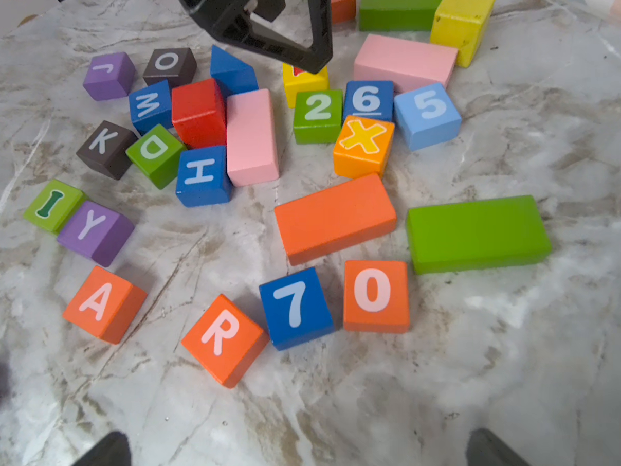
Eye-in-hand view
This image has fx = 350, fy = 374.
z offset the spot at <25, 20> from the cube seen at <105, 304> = 23 cm
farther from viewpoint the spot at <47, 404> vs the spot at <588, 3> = The spot at <588, 3>
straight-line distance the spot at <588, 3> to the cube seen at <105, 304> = 38 cm
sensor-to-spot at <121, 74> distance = 26 cm
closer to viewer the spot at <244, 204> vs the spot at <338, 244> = The spot at <338, 244>
